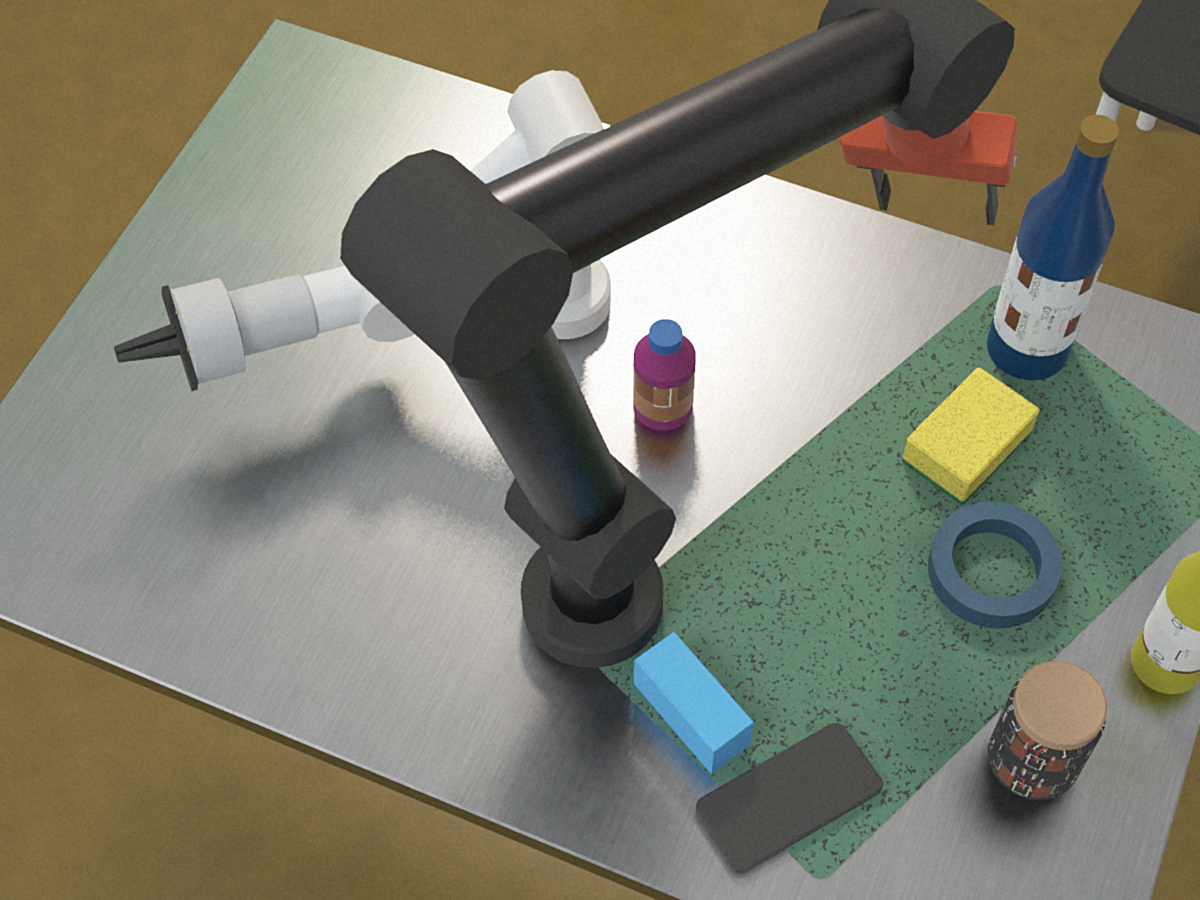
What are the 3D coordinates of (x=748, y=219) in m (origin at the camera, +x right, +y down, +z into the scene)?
(0.145, -0.225, 1.792)

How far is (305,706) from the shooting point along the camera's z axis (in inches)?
60.03

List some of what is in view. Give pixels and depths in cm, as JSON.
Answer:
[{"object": "bottle", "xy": [1055, 261], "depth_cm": 154.0}, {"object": "phone", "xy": [788, 797], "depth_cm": 146.9}]

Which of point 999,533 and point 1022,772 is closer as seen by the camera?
point 1022,772

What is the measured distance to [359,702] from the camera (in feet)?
5.01

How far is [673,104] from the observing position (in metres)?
1.12

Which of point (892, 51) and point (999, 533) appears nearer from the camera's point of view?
point (892, 51)

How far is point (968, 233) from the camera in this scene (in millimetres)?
2913

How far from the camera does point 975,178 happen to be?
4.617 ft

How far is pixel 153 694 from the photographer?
98.69 inches

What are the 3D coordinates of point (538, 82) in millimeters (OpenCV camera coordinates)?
(-51, -305, 1520)

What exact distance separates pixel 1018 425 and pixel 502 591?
47.7cm

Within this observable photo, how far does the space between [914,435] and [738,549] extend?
0.608ft

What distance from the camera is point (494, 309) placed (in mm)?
1016

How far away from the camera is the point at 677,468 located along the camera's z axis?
5.390ft

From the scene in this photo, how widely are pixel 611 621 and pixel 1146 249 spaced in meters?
1.68

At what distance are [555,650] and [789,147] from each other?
0.54m

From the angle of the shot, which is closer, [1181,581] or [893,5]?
[893,5]
